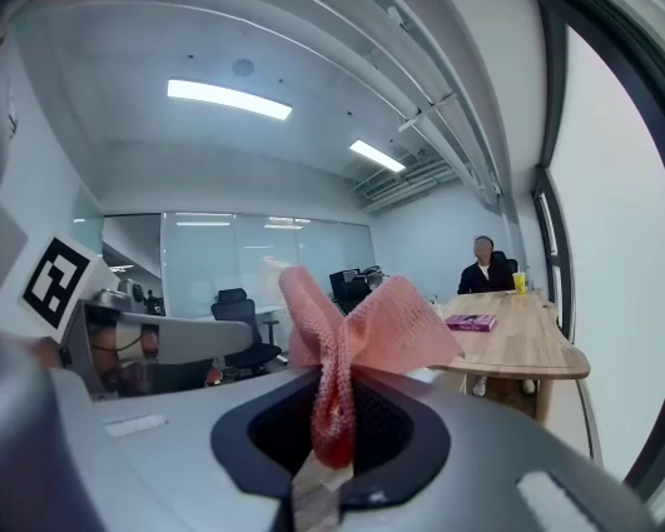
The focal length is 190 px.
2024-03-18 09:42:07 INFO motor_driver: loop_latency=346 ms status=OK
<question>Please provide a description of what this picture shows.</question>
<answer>The picture shows a gripper holding a pink cloth in an office with glass partitions, black office chairs and a person seated at a wooden table.</answer>
<question>nearer the camera? the surface at (229,142) or the cloth @ (353,324)
Tell me briefly.</question>
<answer>The cloth @ (353,324) is nearer.</answer>
<question>whats closer to the camera the surface at (453,288) or the surface at (421,230)
Tell me briefly.</question>
<answer>The nearer one is the surface at (453,288).</answer>
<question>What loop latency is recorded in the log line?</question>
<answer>The recorded loop latency is 346 ms.</answer>
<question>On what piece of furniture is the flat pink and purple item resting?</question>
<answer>The flat pink and purple item is resting on the wooden table.</answer>
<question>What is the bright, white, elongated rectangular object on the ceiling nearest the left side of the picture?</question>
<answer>A ceiling light.</answer>
<question>Would you say the surface at (347,331) is behind the surface at (170,297), depth-wise, from the camera's view?</question>
<answer>no</answer>
